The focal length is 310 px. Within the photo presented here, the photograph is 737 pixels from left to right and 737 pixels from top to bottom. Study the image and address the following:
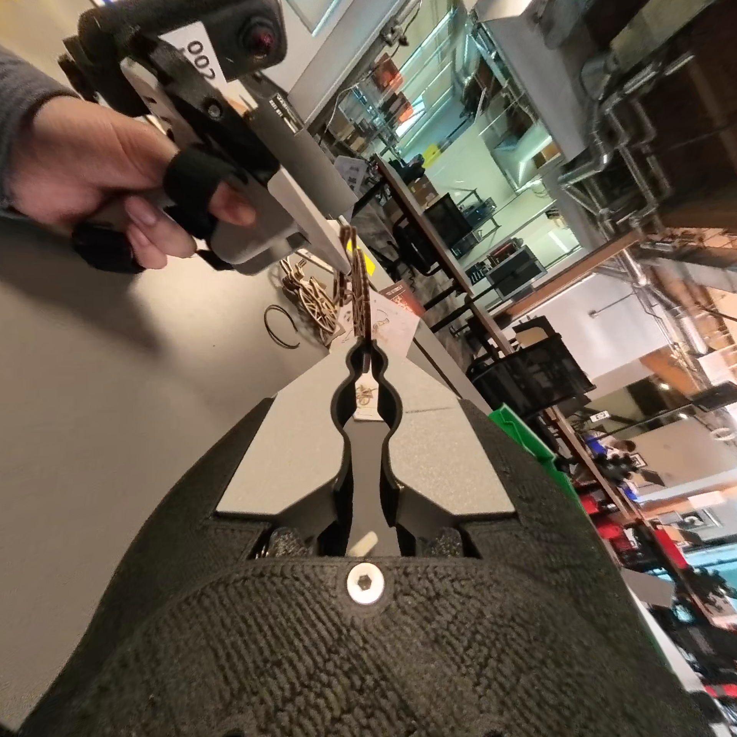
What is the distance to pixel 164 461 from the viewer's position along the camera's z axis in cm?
16.5

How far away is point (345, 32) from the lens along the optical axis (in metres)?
4.006

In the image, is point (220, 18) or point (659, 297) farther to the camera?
point (659, 297)

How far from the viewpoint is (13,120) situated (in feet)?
0.451

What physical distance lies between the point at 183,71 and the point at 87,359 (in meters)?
0.151

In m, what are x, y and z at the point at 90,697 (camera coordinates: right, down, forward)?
(-0.036, 0.043, 0.040)

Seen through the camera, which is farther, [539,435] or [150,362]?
[539,435]

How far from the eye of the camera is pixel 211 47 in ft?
0.611

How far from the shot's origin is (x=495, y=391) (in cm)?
221.6

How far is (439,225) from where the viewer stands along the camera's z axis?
311.9cm

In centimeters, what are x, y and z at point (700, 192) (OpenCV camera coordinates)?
(386.7, -205.3, 359.9)

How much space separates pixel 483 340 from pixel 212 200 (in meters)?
2.473

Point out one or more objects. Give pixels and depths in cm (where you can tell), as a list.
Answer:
- ring (281, 324)
- loose wheel (314, 307): 35.1 cm
- sheet (390, 323): 42.8 cm

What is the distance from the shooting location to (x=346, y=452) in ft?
0.257

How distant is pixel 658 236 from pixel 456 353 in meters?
3.203

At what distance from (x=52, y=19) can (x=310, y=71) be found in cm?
549.9

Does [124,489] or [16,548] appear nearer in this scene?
[16,548]

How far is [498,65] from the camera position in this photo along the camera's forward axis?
4.806 metres
